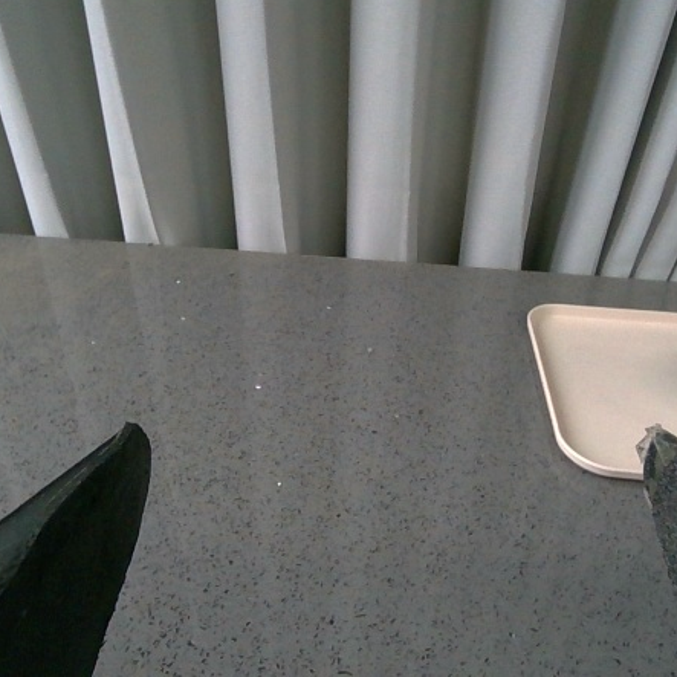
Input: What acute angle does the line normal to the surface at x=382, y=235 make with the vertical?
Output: Approx. 82°
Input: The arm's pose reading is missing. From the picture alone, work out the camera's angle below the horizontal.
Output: Approx. 33°
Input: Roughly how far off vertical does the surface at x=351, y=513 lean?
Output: Approx. 90°
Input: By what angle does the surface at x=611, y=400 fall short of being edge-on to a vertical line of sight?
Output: Approx. 89°
